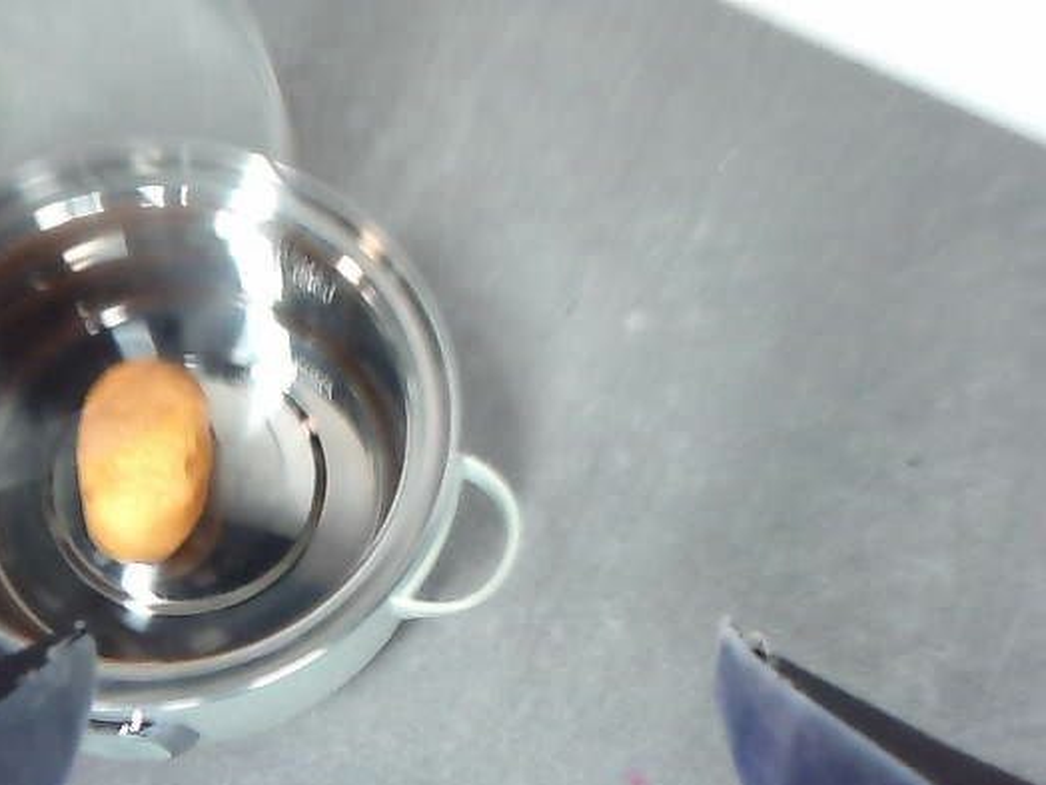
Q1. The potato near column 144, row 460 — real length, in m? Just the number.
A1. 0.090

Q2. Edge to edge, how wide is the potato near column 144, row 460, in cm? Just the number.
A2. 5.6

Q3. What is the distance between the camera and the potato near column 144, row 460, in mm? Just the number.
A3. 376

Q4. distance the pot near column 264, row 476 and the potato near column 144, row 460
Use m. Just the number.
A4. 0.103

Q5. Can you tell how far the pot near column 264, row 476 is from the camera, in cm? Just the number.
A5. 47.4

